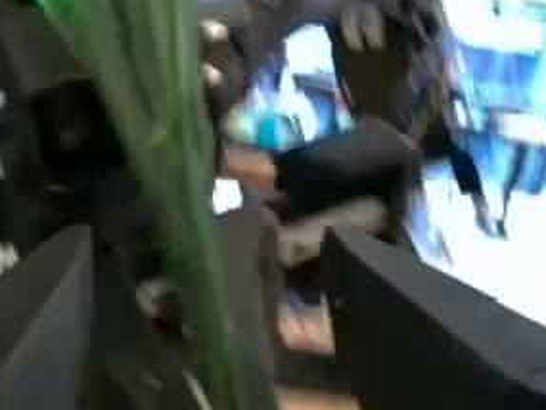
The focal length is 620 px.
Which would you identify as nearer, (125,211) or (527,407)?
(527,407)

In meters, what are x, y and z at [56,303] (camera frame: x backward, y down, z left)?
(-0.076, 0.012, 0.027)

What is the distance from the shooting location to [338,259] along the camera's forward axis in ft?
0.34

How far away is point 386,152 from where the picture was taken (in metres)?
0.20

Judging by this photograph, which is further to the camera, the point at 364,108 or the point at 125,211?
the point at 364,108

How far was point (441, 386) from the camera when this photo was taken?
0.08 m

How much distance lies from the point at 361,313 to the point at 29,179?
126mm

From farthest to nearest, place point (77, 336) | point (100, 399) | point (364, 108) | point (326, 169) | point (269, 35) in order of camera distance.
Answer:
1. point (364, 108)
2. point (269, 35)
3. point (326, 169)
4. point (100, 399)
5. point (77, 336)

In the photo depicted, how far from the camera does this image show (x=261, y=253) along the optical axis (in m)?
0.18

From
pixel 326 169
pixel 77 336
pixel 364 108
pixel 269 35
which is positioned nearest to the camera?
pixel 77 336

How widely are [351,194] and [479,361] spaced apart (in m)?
0.14

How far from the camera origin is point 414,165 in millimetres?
210

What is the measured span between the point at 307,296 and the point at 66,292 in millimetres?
159

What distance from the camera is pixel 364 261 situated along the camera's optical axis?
0.309 ft

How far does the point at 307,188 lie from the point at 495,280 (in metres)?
3.69

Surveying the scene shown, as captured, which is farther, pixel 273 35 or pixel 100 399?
pixel 273 35

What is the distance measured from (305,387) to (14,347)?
2.018ft

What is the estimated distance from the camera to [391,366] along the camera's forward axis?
0.09 metres

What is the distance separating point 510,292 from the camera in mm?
3571

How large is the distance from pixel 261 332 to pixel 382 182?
7.4 cm

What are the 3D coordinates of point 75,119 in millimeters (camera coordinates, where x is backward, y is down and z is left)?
(-170, -24, 56)

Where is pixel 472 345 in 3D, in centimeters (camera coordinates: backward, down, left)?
(-7.2, 1.5, -2.1)

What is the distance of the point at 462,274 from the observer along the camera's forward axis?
3670mm
